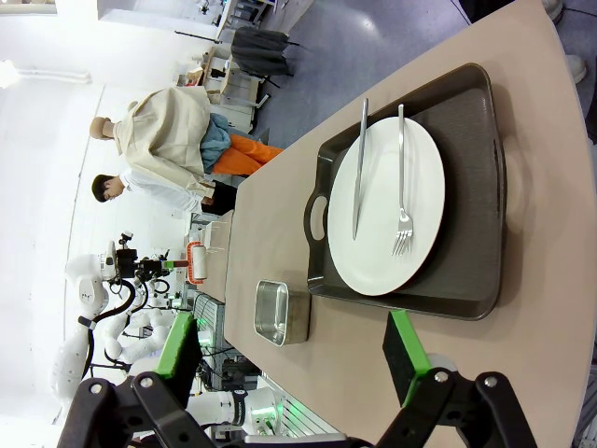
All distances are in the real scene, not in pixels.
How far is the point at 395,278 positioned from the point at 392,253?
1.51 inches

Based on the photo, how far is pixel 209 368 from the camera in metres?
2.091

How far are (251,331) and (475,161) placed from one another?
0.784 m

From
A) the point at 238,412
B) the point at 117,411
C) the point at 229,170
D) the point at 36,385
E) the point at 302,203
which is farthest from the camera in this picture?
the point at 36,385

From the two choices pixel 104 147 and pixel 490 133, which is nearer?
pixel 490 133

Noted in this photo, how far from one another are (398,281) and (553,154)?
9.56 inches

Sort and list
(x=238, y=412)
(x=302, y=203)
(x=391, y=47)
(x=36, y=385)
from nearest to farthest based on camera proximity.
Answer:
(x=302, y=203), (x=238, y=412), (x=391, y=47), (x=36, y=385)

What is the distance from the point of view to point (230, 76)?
12.971 ft

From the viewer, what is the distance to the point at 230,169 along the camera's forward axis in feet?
7.289

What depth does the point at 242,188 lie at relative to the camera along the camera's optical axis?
1.236 m

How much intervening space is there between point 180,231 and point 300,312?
4.292m

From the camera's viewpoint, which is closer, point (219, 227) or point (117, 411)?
point (117, 411)

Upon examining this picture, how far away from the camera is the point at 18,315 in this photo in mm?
3465

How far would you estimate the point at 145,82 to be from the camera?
4.407 m

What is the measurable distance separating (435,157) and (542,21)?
0.227 metres

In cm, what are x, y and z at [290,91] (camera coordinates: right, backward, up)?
(-9.6, -325.1, 141.2)

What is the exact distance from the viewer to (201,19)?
390.1cm

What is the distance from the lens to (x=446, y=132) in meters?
0.403

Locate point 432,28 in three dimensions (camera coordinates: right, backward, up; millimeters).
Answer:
(701, -1480, 1068)

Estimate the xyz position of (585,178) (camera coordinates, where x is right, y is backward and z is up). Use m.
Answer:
(0.264, -0.231, 0.048)

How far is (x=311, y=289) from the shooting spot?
0.617 m

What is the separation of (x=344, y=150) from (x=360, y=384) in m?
0.407

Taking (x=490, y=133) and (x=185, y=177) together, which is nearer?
(x=490, y=133)
